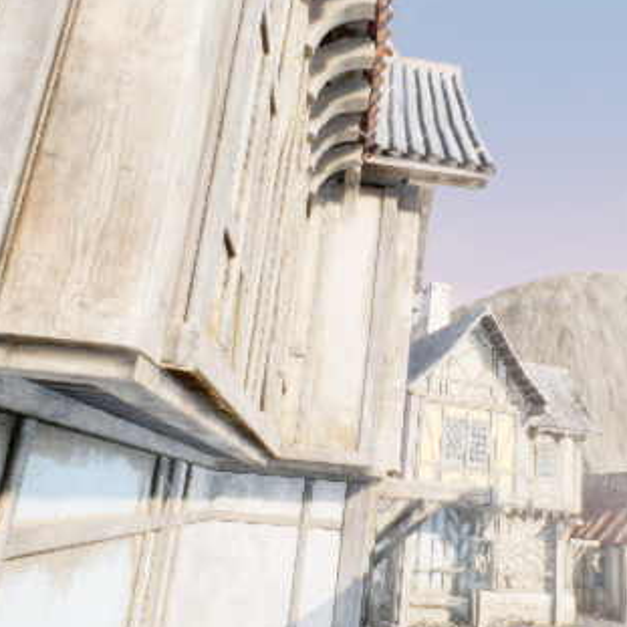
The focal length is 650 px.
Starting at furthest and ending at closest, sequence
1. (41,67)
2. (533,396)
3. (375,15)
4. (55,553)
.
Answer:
1. (533,396)
2. (375,15)
3. (55,553)
4. (41,67)

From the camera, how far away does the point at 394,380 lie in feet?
20.7

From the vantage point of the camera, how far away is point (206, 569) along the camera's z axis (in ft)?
20.8

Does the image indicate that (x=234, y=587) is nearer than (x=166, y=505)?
No

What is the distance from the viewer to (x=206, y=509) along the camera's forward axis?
6.34 m

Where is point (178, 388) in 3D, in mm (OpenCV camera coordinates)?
(-423, 244, 2202)

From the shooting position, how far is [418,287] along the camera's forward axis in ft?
36.1

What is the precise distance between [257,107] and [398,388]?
4.06 m

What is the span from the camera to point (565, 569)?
77.1ft

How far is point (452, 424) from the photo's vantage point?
19.8 m

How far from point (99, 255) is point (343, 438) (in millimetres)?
4629

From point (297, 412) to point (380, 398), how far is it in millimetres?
805

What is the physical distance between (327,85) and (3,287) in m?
4.29

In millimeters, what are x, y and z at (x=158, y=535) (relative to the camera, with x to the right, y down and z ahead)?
(-991, 1474, 4492)

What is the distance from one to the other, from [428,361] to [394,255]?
14.6 meters

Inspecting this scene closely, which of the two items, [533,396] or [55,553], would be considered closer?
[55,553]

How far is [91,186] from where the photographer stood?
5.75ft

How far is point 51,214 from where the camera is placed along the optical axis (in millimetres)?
1732

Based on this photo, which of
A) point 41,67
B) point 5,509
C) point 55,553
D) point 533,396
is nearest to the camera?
point 41,67

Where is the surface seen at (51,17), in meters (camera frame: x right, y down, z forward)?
(-0.68, -0.79, 1.85)

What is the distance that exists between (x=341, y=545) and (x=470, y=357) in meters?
15.0

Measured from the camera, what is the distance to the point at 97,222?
1.73m

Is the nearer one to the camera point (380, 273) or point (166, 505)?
point (166, 505)
